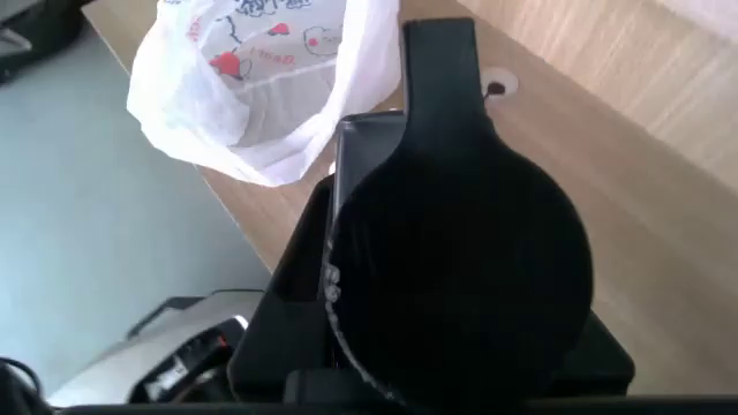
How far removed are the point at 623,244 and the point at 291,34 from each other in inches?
20.30

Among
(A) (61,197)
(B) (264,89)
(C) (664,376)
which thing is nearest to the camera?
(C) (664,376)

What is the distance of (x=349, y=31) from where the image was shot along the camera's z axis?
0.416 meters

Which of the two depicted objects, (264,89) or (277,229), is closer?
(277,229)

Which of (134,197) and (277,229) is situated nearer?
(277,229)

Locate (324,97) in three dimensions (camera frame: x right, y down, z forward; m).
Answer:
(-0.061, -0.151, 0.535)

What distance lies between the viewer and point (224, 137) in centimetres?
46.0

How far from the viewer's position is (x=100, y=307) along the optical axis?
1125mm

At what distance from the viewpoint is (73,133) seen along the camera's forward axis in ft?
4.655

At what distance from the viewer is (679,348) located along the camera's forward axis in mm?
389

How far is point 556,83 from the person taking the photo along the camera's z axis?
1.764ft

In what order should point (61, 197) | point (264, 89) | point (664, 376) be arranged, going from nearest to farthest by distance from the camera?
point (664, 376)
point (264, 89)
point (61, 197)

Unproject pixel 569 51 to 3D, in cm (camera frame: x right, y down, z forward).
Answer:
(26.8, -20.3, 49.7)

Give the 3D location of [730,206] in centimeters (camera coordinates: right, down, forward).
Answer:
(42.1, 0.4, 43.3)

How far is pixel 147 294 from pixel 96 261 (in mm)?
225

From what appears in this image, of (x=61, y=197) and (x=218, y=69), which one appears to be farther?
(x=61, y=197)

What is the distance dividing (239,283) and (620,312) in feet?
3.337

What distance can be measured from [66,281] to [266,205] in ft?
3.598

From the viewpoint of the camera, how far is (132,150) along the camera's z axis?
1390 mm

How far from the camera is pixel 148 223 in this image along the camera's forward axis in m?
1.257

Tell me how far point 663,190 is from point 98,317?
1.385m

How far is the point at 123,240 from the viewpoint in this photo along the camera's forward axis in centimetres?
123.0

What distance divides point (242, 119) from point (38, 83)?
1.589 m
